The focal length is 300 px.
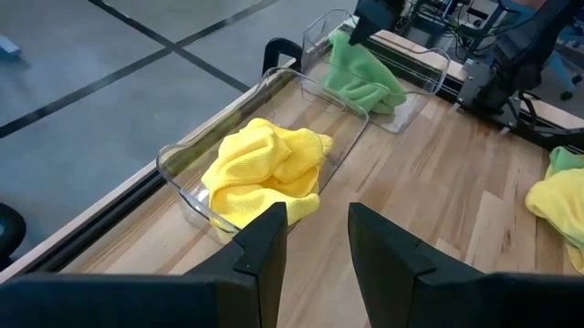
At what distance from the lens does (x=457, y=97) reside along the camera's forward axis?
0.64 meters

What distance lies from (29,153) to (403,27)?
255.6cm

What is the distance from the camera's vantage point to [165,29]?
220.8 centimetres

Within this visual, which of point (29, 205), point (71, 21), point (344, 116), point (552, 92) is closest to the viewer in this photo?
point (344, 116)

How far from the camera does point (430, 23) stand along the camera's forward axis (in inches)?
97.52

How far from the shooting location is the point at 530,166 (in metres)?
0.57

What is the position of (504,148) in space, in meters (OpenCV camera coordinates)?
(0.421, -0.035, 0.586)

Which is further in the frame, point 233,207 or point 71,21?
point 71,21

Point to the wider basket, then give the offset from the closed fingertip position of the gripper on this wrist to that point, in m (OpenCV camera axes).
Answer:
[182, 173], offset (-0.174, -0.009, 0.327)

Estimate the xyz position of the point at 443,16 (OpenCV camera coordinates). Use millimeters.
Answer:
(1293, -1293, 2524)

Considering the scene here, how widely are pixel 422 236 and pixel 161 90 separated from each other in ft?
5.83

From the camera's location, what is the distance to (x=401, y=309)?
0.07 meters

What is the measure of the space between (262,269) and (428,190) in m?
0.49

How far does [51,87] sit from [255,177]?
1.94 metres

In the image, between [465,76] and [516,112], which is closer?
[516,112]

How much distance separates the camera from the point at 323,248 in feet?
1.31

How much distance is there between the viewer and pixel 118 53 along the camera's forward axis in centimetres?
195.2

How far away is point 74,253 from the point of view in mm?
342
